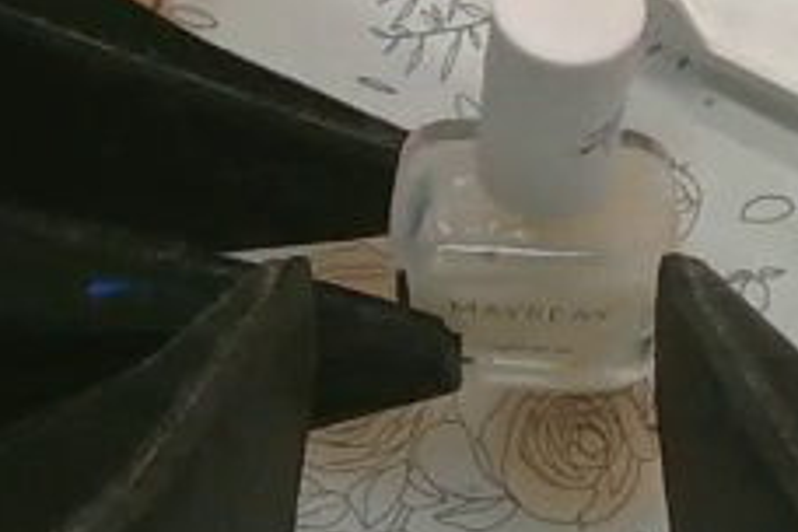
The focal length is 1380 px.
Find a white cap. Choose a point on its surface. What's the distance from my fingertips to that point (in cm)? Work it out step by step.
Where the fingertips would meet: at (481, 294), depth ≈ 14.9 cm
White cap: at (568, 5), depth ≈ 13.6 cm
Forward = object depth - fingertip depth = 13.6 - 14.9 = -1.3 cm
Right of the fingertips ≈ 0.9 cm
Down from the fingertips ≈ -3.0 cm
Distance = sqrt(forward^2 + right^2 + down^2) = sqrt((-1.3)^2 + 0.9^2 + (-3.0)^2) = 3.4 cm
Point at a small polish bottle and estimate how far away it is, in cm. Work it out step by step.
Position in the image: (537, 208)
Edges: (405, 152), (677, 179)
Size in pixels = sqrt((677 - 405)^2 + (179 - 152)^2) = 273 px
Actual size ≈ 3.4 cm
Distance from the camera = focal length * actual size / size in pixels = 1380 * 3.4 / 273 = 17.2 cm
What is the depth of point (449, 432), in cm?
22.8
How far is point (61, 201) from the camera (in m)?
0.181
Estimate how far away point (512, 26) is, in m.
0.135
